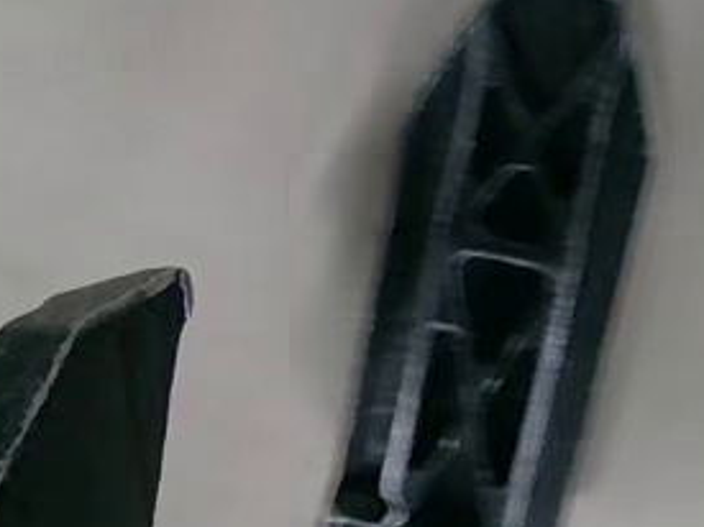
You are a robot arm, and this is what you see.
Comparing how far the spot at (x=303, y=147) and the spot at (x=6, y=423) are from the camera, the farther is the spot at (x=303, y=147).
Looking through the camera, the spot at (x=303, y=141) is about 119 mm away.
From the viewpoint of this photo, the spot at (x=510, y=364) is 109 mm away.
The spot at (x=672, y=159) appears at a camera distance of 107 mm.
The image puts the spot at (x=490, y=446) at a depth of 111 mm.
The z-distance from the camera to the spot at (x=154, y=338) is 95 mm.
